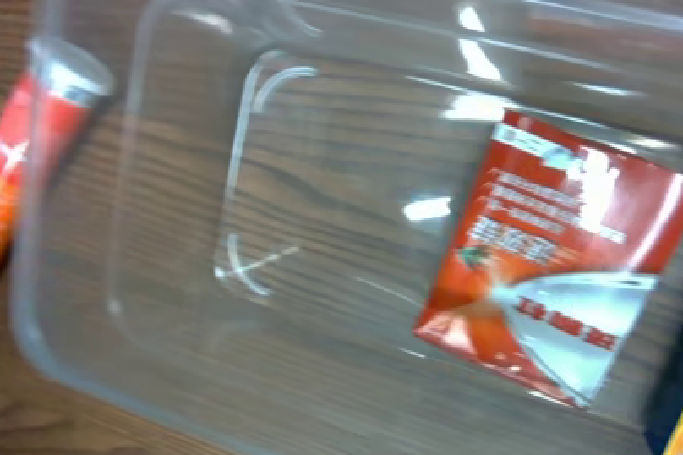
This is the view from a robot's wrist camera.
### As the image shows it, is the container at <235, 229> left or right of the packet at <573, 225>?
left

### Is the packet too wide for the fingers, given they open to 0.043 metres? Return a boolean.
True

